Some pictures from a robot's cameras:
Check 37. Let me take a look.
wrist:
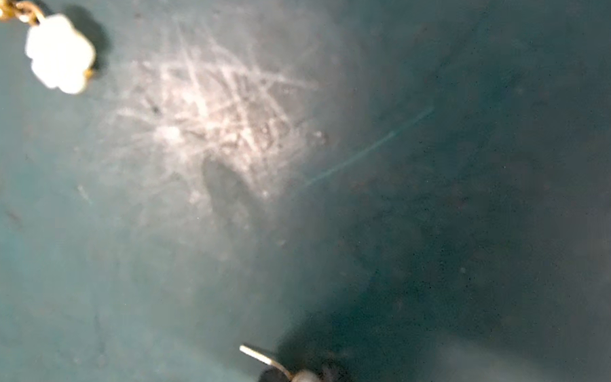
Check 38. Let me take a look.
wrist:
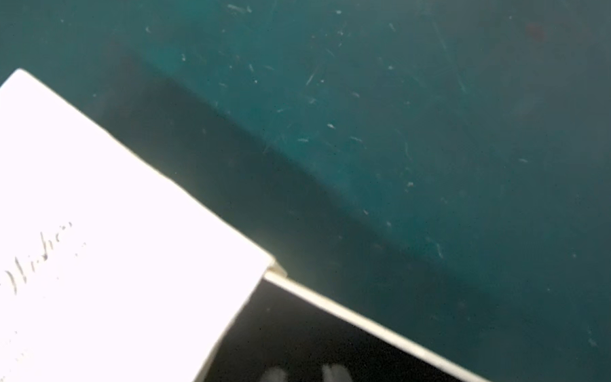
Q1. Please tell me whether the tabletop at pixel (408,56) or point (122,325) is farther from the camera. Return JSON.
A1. {"answer": "tabletop at pixel (408,56)"}

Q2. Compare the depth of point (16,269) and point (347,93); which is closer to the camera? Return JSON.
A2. {"answer": "point (16,269)"}

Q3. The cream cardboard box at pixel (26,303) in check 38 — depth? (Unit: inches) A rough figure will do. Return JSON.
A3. {"answer_in": 4}

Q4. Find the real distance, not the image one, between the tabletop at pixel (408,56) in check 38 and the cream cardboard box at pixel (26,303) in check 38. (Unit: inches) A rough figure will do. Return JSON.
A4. {"answer_in": 5}

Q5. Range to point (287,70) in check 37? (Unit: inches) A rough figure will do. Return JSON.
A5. {"answer_in": 3}

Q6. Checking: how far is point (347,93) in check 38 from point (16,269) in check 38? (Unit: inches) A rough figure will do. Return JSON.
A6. {"answer_in": 4}

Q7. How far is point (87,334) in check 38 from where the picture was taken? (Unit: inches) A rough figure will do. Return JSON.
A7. {"answer_in": 4}

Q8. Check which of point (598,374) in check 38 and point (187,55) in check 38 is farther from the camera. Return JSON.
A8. {"answer": "point (187,55) in check 38"}

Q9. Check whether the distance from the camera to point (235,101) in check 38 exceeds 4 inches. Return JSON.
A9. {"answer": true}

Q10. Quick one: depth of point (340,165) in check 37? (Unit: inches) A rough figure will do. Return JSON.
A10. {"answer_in": 3}

